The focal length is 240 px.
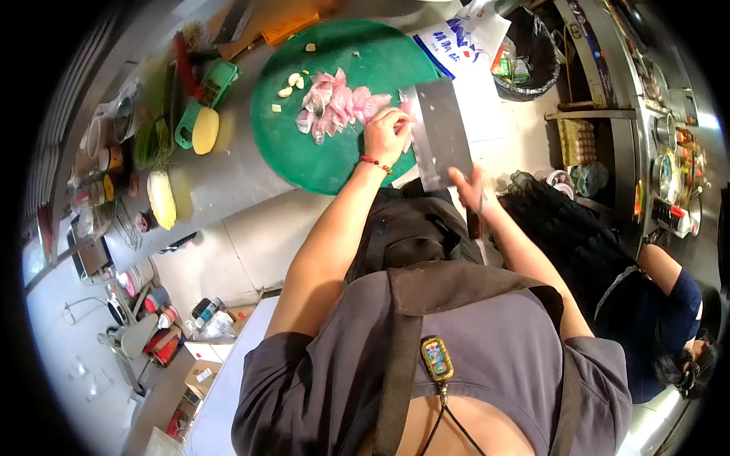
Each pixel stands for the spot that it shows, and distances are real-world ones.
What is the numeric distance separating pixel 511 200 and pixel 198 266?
233.6 cm

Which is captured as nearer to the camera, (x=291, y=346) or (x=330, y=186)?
(x=291, y=346)

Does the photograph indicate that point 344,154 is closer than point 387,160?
No

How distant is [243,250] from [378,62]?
1562 mm

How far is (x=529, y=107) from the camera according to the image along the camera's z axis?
1.20m

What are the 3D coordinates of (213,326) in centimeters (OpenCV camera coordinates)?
(-134.3, 69.3, 143.6)

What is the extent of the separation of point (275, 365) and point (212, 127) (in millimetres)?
558

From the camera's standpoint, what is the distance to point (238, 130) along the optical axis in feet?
1.55

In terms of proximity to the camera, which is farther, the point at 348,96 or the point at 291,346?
the point at 348,96

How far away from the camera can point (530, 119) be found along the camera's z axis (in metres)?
1.25

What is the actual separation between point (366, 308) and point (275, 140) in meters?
0.42

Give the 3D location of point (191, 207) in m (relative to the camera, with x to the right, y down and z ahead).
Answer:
(-0.574, -0.100, 0.536)

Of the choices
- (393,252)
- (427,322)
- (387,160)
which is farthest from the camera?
(393,252)

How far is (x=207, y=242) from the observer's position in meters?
1.47

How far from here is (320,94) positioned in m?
0.38

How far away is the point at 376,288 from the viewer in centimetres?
21.4

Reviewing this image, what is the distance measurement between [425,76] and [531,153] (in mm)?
1416

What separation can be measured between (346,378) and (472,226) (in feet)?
1.33

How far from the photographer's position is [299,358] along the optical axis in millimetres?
183

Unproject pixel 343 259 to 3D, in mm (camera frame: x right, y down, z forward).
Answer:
(-55, 28, 345)

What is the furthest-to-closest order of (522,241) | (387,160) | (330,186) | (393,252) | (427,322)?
(330,186), (393,252), (387,160), (522,241), (427,322)

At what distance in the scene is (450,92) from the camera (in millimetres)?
373

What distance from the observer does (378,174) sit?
38.8 centimetres
